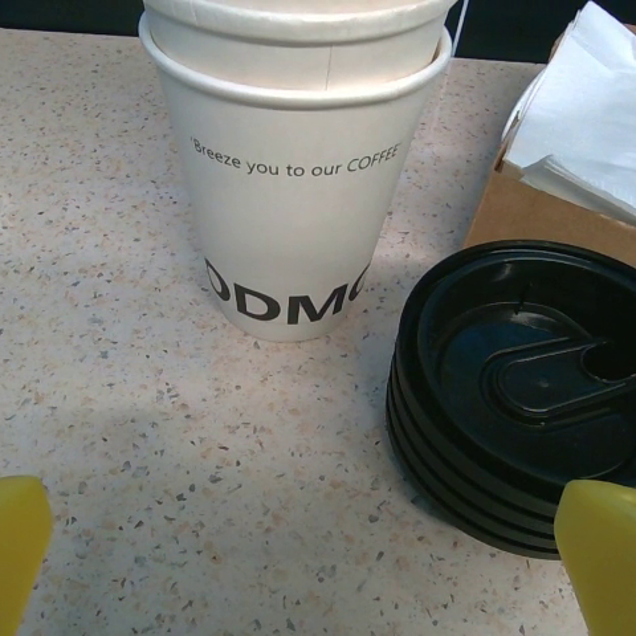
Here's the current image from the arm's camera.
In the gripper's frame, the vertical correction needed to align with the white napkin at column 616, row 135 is 4cm up.
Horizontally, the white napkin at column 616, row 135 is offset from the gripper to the right.
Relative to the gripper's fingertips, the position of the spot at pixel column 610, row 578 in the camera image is lower.
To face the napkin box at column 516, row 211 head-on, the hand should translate 8cm to the right and 2cm up.
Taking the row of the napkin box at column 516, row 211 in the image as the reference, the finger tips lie below it.
